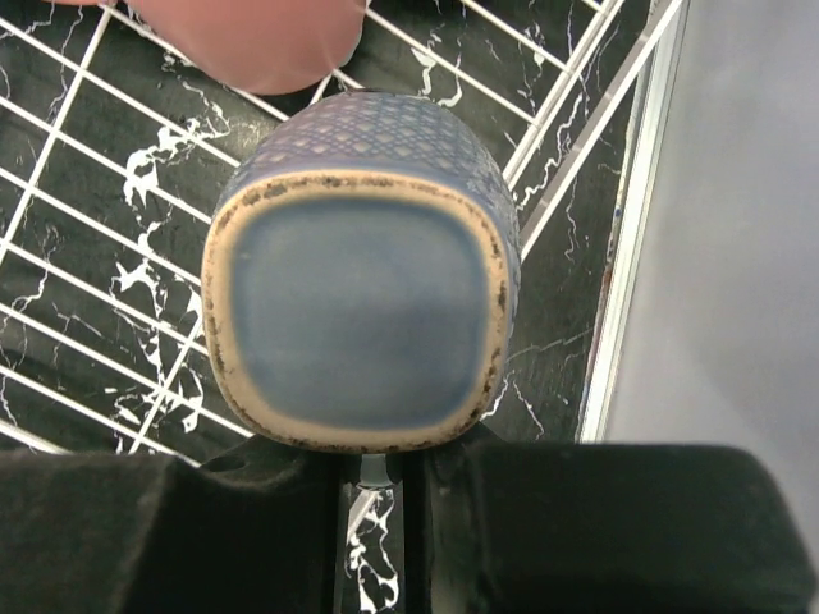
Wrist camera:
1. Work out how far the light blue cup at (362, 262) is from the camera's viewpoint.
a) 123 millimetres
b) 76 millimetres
b)
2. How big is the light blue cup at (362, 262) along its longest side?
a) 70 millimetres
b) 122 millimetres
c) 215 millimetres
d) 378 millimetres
a)
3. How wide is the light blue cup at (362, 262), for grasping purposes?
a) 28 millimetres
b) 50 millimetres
b)
